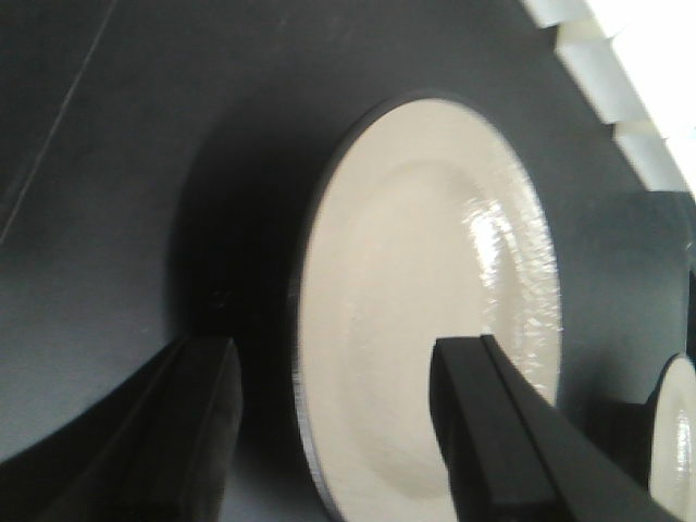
Q1. What distance separates the surface at column 566, row 314 from the surface at column 548, row 42 in m? Return JSON.
A1. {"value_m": 0.250}

Q2. The surface at column 532, row 502 and the surface at column 663, row 114: which is further from the camera? Return JSON.
A2. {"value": "surface at column 663, row 114"}

Q3. I need to know: is the surface at column 116, row 127 nearer the camera than the surface at column 566, row 314 is? Return JSON.
A3. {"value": true}

